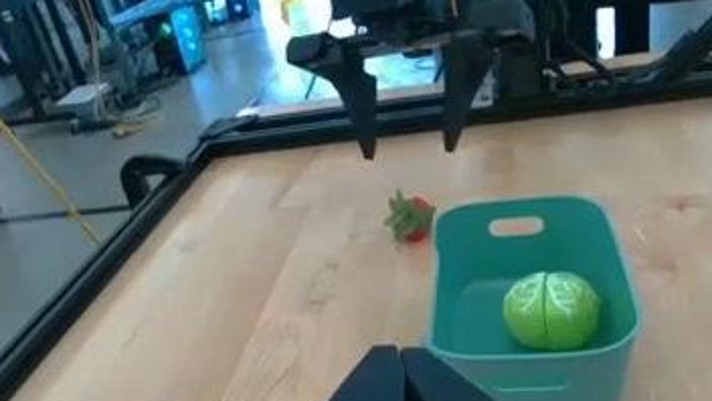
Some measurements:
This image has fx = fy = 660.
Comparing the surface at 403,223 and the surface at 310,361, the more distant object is the surface at 403,223.
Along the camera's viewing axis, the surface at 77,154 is 377.7 centimetres out.
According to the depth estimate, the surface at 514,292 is 37.2 centimetres from the camera.
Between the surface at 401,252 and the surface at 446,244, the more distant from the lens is the surface at 401,252.
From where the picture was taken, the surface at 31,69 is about 415.5 centimetres away.
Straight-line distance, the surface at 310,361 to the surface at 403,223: 15.0 centimetres.
